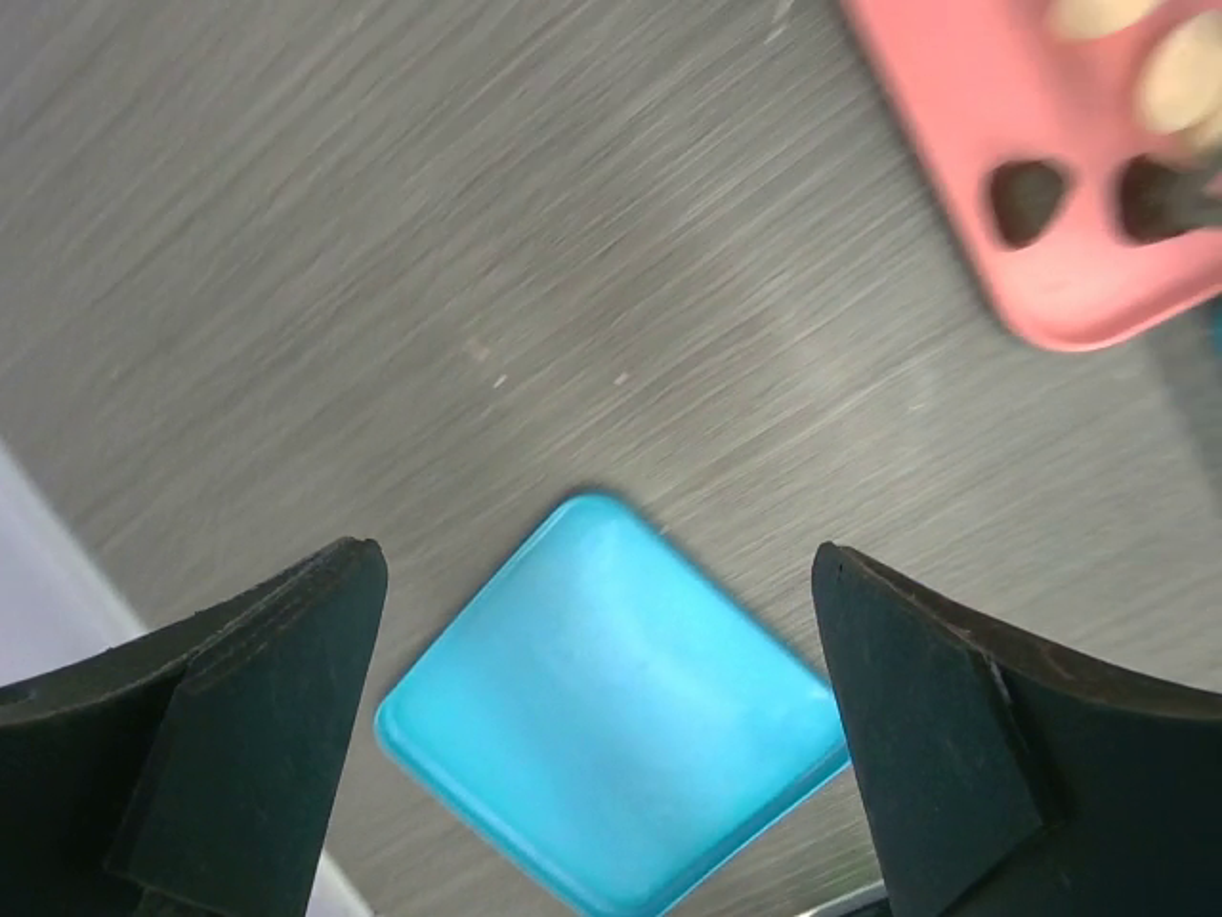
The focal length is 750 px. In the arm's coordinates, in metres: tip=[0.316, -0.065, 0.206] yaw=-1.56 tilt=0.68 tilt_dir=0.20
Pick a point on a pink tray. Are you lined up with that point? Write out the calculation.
Pink tray: pixel (986, 90)
Where the gripper would land if it went straight down: (666, 412)
Error right in the picture ≈ 0.122 m
Error up in the picture ≈ 0.129 m
Picture right, in the arm's axes = (cos(yaw), sin(yaw)) = (cos(-1.56), sin(-1.56)) = (0.011, -1.000)
Picture up, in the arm's axes = (-sin(yaw), cos(yaw)) = (1.000, 0.011)
Move = error right × picture right + error up × picture up = 0.122 × (0.011, -1.000) + 0.129 × (1.000, 0.011) = (0.130, -0.121) m
Goal = tip + move = (0.316, -0.065) + (0.130, -0.121) = (0.446, -0.186) m
Length of the move = √(0.130² + (-0.121)²) = 0.178 m
Lined up (within 0.02 m)? 0.178 ≥ 0.02, so no
